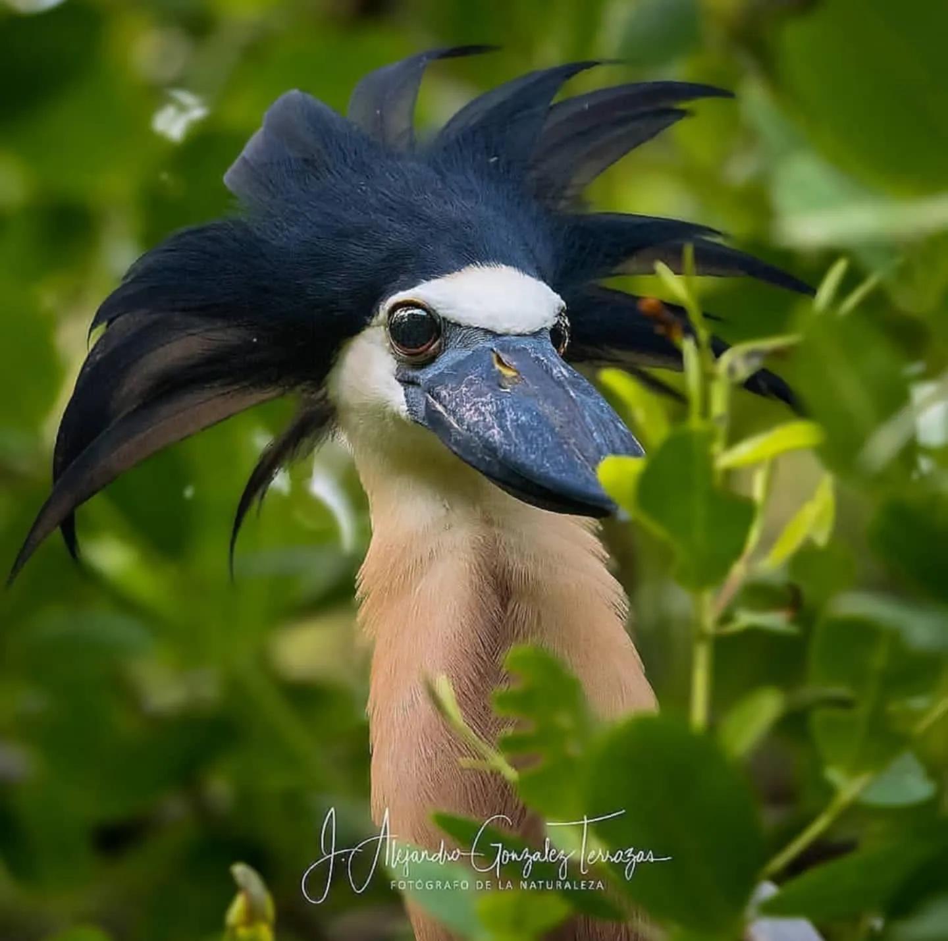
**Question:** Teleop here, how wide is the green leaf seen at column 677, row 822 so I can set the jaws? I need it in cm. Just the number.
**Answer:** 3.5

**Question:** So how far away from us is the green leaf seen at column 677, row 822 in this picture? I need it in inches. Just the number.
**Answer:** 23.2

